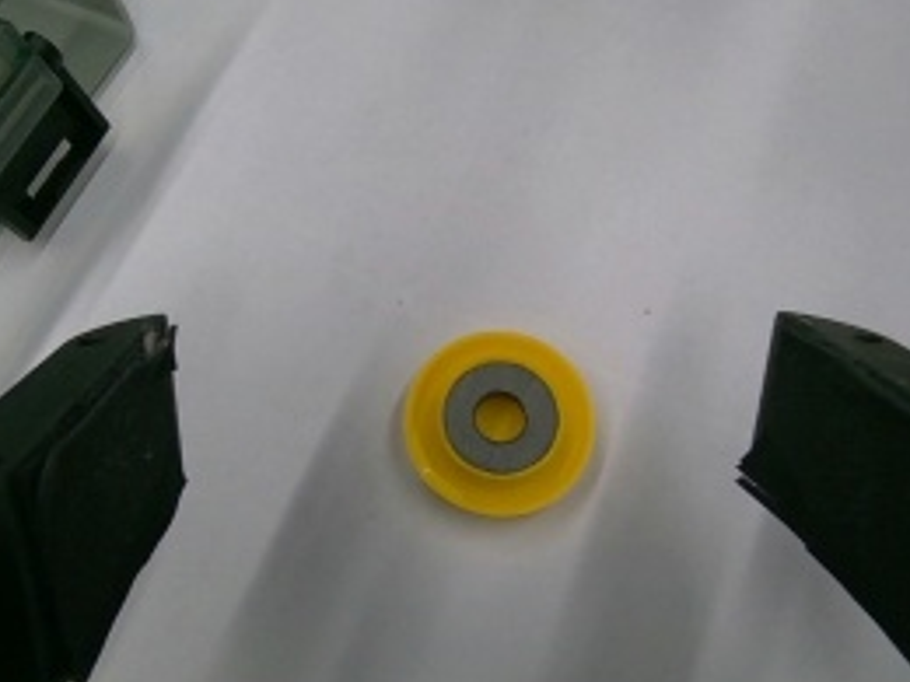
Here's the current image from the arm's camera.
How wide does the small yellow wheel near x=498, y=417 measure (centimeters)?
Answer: roughly 2.9 cm
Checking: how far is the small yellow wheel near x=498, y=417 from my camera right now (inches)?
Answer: roughly 4.7 in
